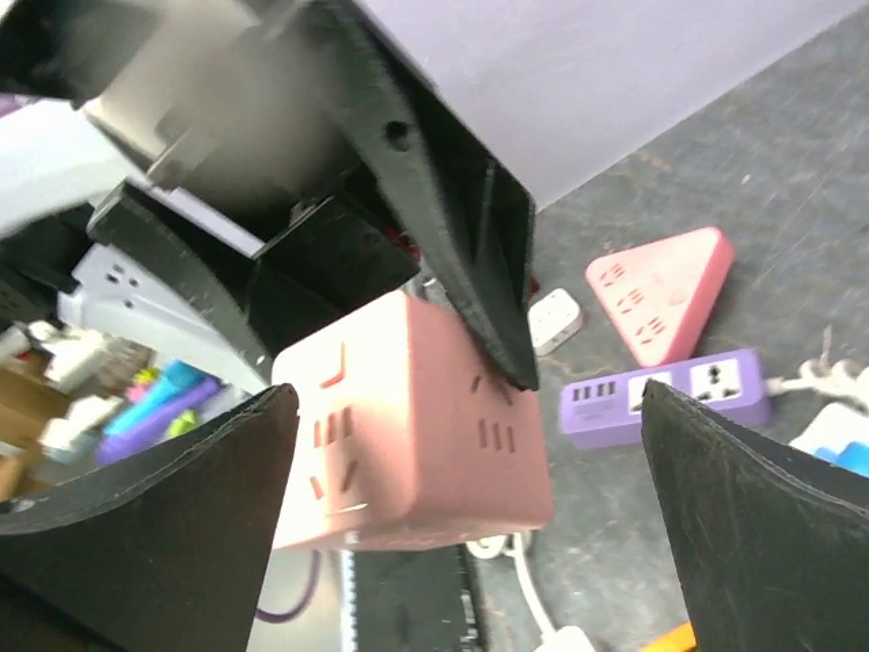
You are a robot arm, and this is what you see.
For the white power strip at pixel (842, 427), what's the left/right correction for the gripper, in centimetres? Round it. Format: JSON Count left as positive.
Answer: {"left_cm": -23}
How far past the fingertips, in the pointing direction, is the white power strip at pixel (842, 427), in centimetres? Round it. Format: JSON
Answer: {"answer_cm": 10}
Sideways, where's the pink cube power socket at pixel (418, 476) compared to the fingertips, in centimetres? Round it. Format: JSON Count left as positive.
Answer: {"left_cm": 1}
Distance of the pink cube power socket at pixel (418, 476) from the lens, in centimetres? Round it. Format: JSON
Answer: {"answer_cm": 14}
